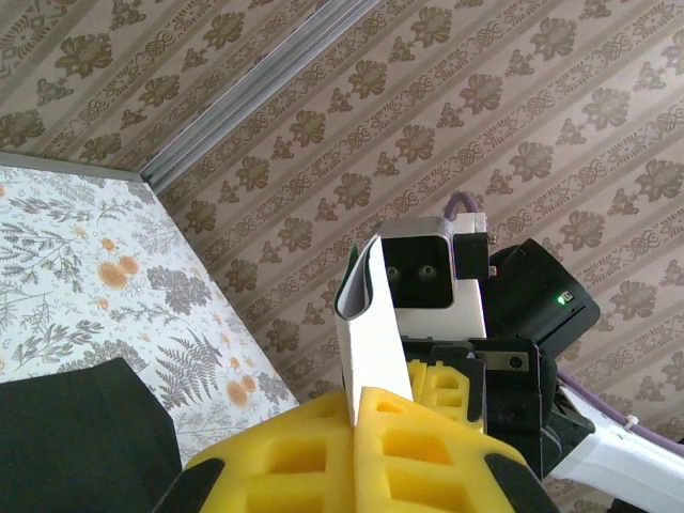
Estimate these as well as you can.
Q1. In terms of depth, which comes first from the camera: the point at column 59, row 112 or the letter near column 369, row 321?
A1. the letter near column 369, row 321

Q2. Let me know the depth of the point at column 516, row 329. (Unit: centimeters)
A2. 26.3 centimeters

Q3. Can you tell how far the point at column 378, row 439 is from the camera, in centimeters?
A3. 6.9 centimeters

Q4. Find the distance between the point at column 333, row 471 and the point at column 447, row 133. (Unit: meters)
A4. 0.719 meters

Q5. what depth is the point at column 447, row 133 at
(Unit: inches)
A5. 28.1 inches

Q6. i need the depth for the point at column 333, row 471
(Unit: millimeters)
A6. 62 millimeters

